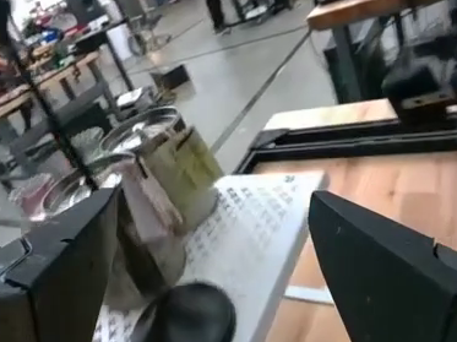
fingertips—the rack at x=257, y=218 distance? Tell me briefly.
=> The straight-line distance between the gripper tips and the rack at x=257, y=218 is 24.6 centimeters.
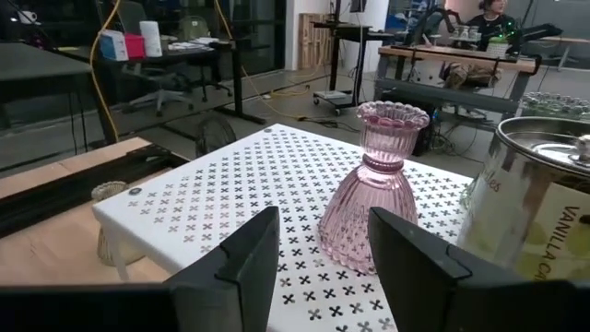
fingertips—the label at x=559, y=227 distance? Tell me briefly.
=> The straight-line distance between the gripper tips and the label at x=559, y=227 is 9.6 centimeters.
